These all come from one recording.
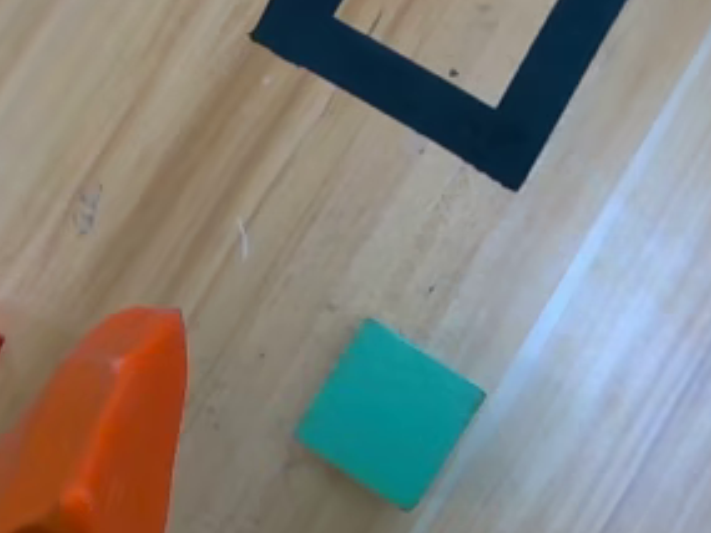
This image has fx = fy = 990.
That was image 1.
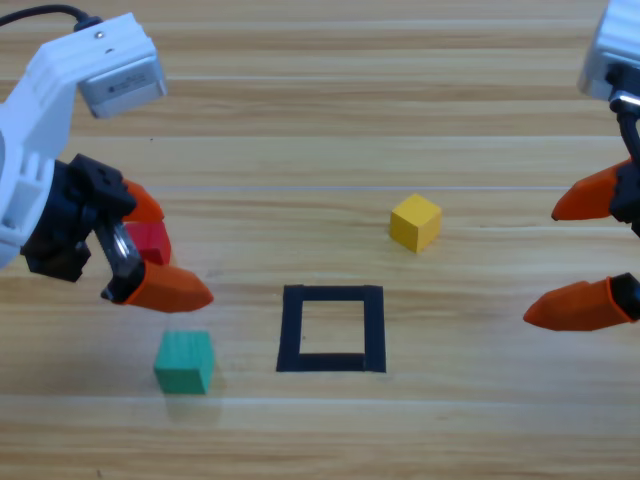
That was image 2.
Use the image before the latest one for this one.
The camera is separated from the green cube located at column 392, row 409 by two hundred seventy-four millimetres.
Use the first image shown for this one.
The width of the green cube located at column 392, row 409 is forty millimetres.
